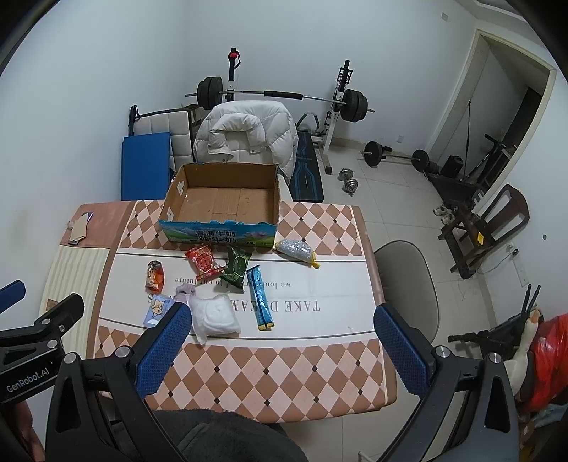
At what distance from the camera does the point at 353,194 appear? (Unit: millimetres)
1858 millimetres from the camera.
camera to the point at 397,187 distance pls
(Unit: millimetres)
About 2029 millimetres.
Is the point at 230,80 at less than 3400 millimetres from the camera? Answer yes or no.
Yes
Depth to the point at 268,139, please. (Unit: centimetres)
About 112.0 centimetres.
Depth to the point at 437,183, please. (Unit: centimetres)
About 214.5 centimetres from the camera.
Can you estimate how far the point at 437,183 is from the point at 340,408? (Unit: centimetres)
I get 272.1 centimetres.
